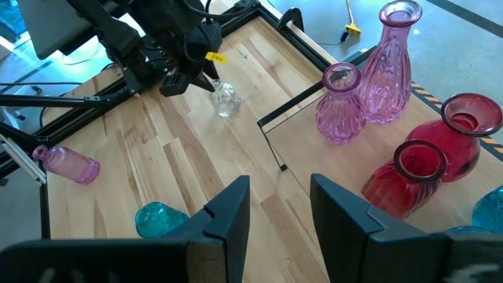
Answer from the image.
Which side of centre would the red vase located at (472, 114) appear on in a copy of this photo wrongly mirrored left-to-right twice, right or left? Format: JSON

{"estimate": "right"}

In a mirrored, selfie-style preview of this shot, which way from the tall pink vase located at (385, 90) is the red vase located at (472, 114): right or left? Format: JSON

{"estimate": "left"}

